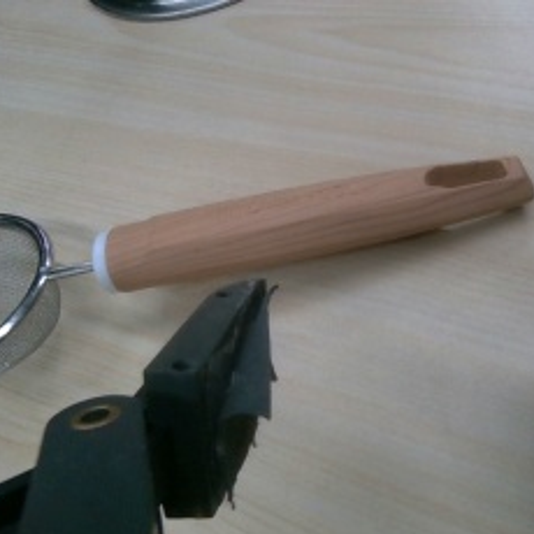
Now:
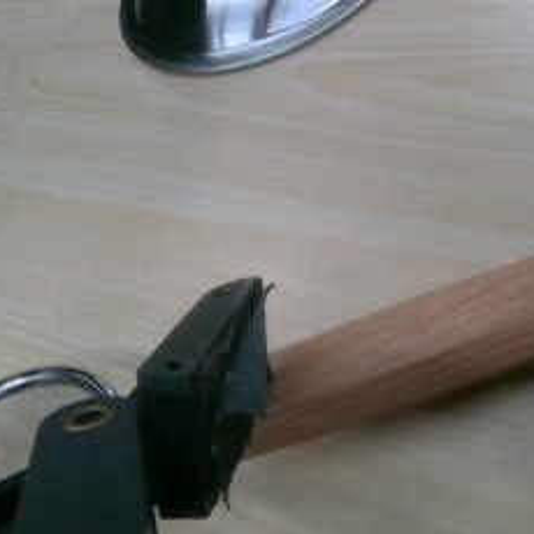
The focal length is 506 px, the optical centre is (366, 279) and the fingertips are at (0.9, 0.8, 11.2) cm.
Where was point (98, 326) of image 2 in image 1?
[34, 204]
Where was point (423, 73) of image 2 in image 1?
[322, 27]
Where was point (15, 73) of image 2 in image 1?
out of view
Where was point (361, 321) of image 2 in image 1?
[241, 198]
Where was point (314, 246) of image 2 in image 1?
[219, 146]
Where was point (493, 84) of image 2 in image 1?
[372, 37]
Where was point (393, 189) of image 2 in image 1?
[285, 108]
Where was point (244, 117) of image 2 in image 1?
[176, 53]
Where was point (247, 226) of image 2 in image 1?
[167, 132]
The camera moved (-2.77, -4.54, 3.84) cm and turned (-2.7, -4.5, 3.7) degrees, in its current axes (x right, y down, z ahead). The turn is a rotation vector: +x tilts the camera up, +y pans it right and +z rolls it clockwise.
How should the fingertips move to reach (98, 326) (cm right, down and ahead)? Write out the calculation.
In image 1: (34, 204)
Lens distortion: small
With the camera's turn undone = (34, 204) rotated by (2.7, 4.5, -3.7) degrees = (81, 203)
Disparity in y = 203 - 326 = -123 px
Pixels from centre = 203 - 279 = -76 px
Depth = (focal length * move down - pixels from centre * move ahead) / disparity = (506 * (-4.54) - (-76) * 3.84) / (-123) = (-2297.24 - (-291.84)) / (-123) = -2005.4 / (-123) = 16.3 cm
Right of the camera = (x - centre x) * depth / focal length = (98 - 366) * 16.3 / 506 = -8.6 cm
Down from the camera = (y - centre y) * depth / focal length = (326 - 279) * 16.3 / 506 = 1.5 cm
Offset = (right, down, depth) - fingertips = (-8.6, 1.5, 16.3) - (0.9, 0.8, 11.2) = (-9.5, 0.7, 5.1) cm
If I closed now, would that point be between the fingertips? no
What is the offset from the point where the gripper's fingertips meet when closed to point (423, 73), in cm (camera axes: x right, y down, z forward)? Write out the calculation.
In image 1: (322, 27)
Lens distortion: small
With the camera's turn undone = (322, 27) rotated by (2.7, 4.5, -3.7) degrees = (344, 0)
Disparity in x = 344 - 423 = -79 px
Pixels from centre = 344 - 366 = -22 px
Depth = (focal length * move right - pixels from centre * move ahead) / disparity = (506 * (-2.77) - (-22) * 3.84) / (-79) = (-1401.62 - (-84.48)) / (-79) = -1317.14 / (-79) = 16.7 cm
Right of the camera = (x - centre x) * depth / focal length = (423 - 366) * 16.7 / 506 = 1.9 cm
Down from the camera = (y - centre y) * depth / focal length = (73 - 279) * 16.7 / 506 = -6.8 cm
Offset = (right, down, depth) - fingertips = (1.9, -6.8, 16.7) - (0.9, 0.8, 11.2) = (1.0, -7.6, 5.5) cm
If I closed now, would that point be between the fingertips? no
